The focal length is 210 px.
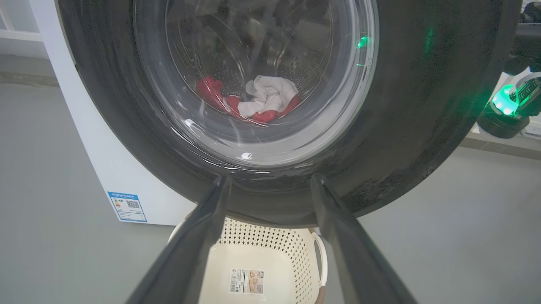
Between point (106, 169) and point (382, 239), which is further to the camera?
point (382, 239)

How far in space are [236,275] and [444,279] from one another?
1.829 ft

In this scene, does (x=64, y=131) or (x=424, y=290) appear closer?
(x=424, y=290)

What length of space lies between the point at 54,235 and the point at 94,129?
0.37m

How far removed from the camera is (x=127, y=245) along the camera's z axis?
510mm

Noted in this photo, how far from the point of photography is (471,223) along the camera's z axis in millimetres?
707

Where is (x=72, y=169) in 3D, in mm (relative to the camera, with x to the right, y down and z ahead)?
(-649, 75, 660)

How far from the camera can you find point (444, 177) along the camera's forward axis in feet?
2.95

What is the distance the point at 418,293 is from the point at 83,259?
821mm

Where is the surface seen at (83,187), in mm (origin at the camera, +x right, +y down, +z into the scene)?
(-570, 123, 619)

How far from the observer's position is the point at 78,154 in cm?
71.1

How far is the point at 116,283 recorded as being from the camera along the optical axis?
0.44 m

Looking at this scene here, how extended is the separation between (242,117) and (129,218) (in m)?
0.42

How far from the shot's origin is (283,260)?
0.53 m

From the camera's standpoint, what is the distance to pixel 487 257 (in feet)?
1.97

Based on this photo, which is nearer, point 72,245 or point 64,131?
point 72,245

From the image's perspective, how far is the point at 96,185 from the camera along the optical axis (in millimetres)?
626

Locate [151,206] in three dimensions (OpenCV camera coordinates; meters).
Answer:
(-0.291, 0.147, 0.507)

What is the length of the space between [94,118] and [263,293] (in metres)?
0.49

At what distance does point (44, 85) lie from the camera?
3.240ft

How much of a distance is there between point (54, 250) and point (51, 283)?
0.08m
